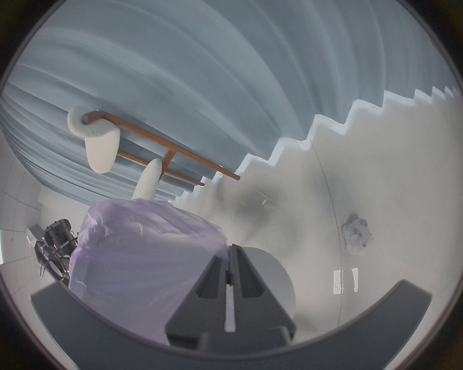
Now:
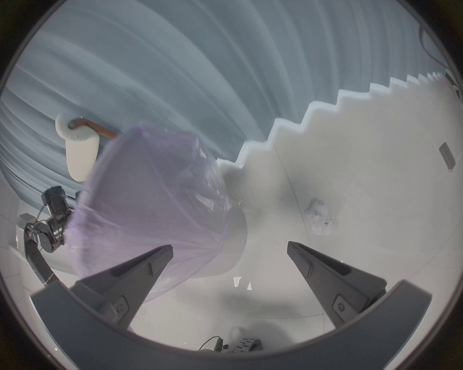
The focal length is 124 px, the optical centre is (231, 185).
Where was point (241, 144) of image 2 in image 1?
[276, 140]
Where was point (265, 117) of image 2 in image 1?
[306, 113]
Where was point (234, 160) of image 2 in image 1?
[266, 158]
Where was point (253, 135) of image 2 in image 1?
[291, 132]
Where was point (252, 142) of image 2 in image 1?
[288, 138]
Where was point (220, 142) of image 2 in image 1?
[254, 138]
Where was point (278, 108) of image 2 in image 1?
[321, 104]
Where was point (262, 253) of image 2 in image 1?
[289, 264]
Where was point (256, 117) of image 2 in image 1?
[298, 113]
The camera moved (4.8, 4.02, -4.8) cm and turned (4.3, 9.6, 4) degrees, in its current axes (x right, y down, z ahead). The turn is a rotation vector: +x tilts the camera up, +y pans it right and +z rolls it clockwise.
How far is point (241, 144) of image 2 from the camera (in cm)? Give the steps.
Same point in image 1: (276, 140)
Lens distortion: small
Corrected for the turn = (276, 140) rotated by (-4.3, -9.6, -4) degrees = (250, 150)
Shift in x = 250 - 241 = 9 px, too small to triangulate
Estimated depth ≈ 63.6 cm
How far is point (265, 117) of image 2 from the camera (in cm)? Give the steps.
Same point in image 1: (306, 113)
Lens distortion: too large to triangulate
Estimated depth ≈ 49.9 cm
